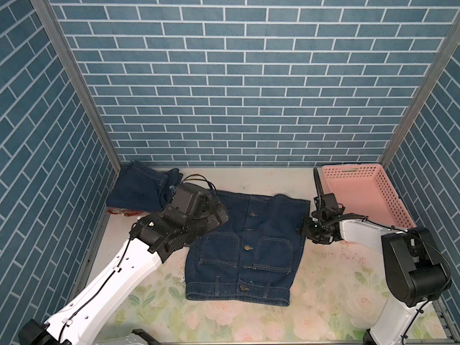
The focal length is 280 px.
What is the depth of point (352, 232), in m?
0.686
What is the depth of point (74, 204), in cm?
94.8
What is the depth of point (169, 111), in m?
1.058
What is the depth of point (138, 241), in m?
0.486
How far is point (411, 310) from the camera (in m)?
0.542
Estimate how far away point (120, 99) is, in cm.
102.0
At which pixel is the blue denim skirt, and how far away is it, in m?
(138, 187), 1.060 m
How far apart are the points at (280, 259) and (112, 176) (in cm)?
81.1
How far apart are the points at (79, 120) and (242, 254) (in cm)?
75.7
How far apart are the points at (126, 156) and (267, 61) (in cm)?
73.6
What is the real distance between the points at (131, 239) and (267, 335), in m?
0.534
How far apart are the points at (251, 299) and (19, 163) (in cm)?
74.5
